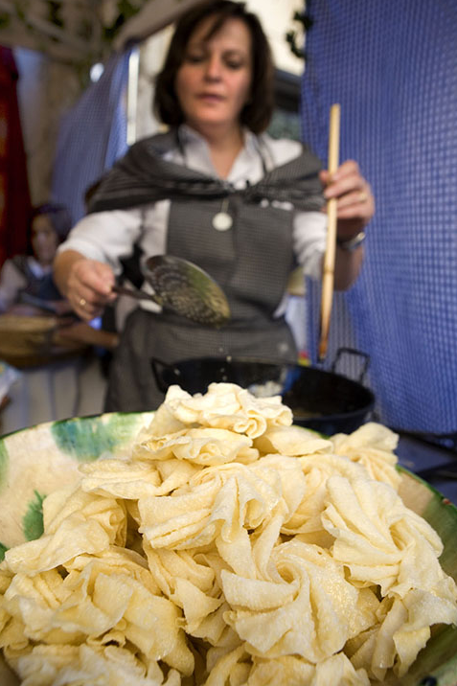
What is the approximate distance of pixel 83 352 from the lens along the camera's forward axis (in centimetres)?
170

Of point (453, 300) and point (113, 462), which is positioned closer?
point (113, 462)

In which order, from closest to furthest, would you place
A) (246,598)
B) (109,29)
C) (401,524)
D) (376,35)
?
(246,598) → (401,524) → (376,35) → (109,29)

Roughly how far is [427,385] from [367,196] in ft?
1.90

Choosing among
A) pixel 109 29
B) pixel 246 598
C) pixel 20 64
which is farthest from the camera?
pixel 20 64

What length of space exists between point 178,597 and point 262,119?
1.48 meters

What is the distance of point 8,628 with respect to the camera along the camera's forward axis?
1.00 feet

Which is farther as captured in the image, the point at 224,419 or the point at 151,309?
the point at 151,309

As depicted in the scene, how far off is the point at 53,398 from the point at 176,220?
62 cm

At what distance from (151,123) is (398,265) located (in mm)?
2487

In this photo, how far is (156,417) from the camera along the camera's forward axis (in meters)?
0.46

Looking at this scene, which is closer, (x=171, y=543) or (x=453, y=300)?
(x=171, y=543)

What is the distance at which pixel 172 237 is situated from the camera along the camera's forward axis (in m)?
1.15

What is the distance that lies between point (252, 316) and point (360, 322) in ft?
2.00

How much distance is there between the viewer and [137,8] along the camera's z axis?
244 cm

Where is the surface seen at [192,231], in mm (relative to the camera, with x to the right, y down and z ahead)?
(-87, -267, 1144)

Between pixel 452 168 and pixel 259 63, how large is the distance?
2.12 feet

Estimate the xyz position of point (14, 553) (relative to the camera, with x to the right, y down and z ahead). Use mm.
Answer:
(-153, 150, 340)

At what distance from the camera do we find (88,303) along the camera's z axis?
2.95 ft

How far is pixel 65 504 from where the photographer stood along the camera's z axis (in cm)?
40

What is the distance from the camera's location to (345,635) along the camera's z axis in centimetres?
30

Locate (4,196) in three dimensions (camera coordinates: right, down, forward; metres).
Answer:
(-1.61, -1.05, 3.41)

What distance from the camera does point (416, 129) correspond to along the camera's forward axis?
1.34m
